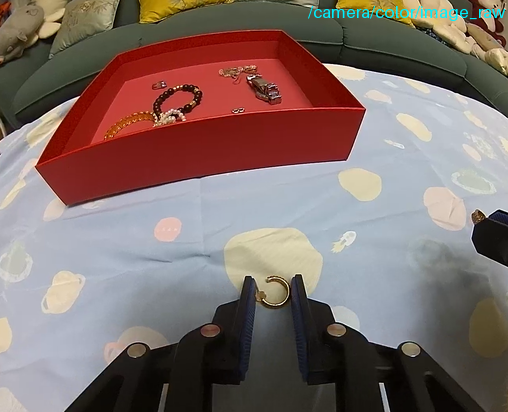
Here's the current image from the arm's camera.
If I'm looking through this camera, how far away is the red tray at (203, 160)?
It's 159 mm away.
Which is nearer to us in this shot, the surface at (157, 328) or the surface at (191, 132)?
The surface at (157, 328).
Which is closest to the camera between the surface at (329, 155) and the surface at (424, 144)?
The surface at (329, 155) is in front.
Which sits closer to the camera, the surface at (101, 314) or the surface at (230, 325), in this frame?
The surface at (230, 325) is the nearer one.
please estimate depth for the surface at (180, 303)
About 119 mm from the camera.
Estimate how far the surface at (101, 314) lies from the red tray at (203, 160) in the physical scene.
118 mm or so.
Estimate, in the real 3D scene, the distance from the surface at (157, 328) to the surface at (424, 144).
Looks like 276 mm.
